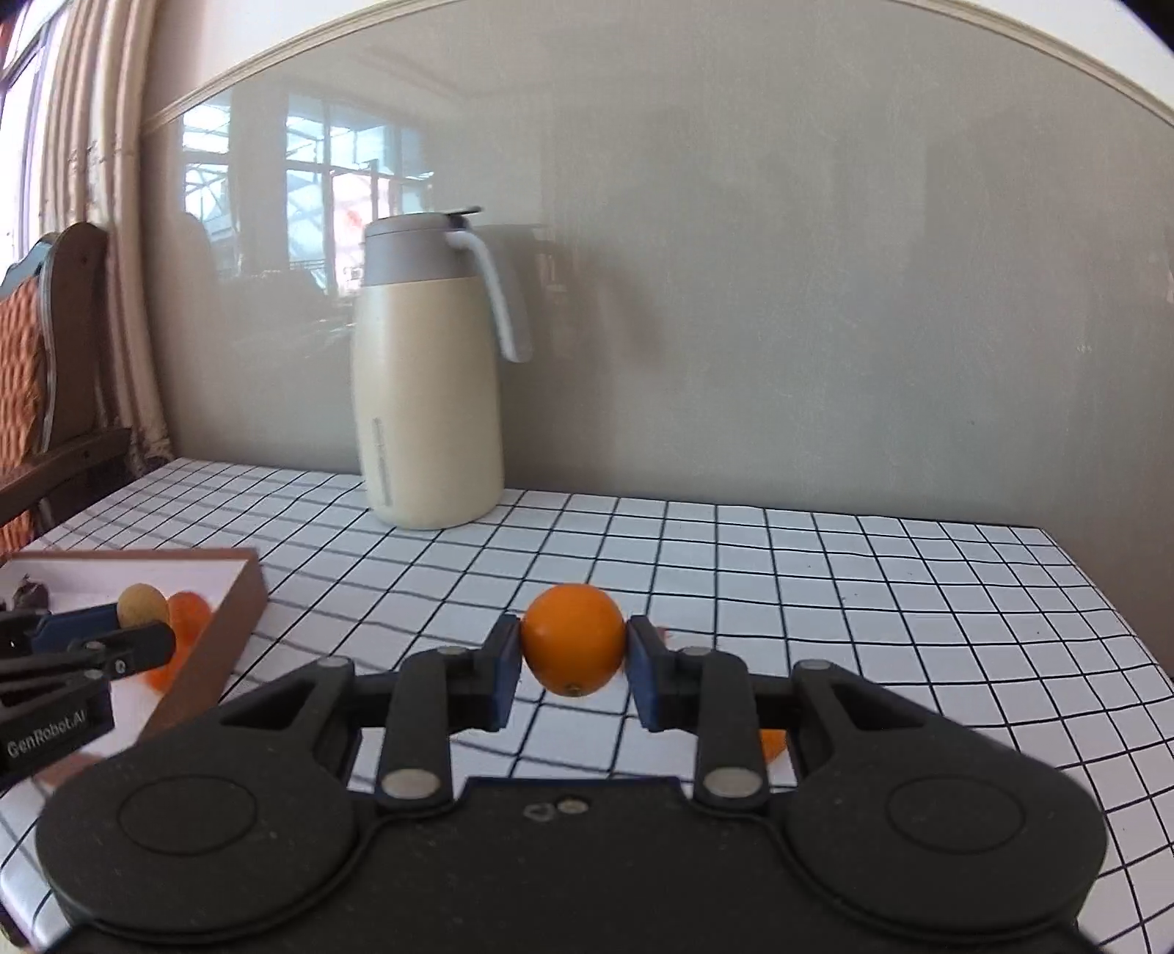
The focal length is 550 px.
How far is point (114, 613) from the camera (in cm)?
16.9
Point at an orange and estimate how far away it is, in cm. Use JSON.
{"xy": [572, 630], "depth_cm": 13.0}
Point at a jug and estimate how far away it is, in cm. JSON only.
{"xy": [434, 296], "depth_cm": 41.5}
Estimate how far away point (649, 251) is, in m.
0.479
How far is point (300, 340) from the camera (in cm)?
60.5
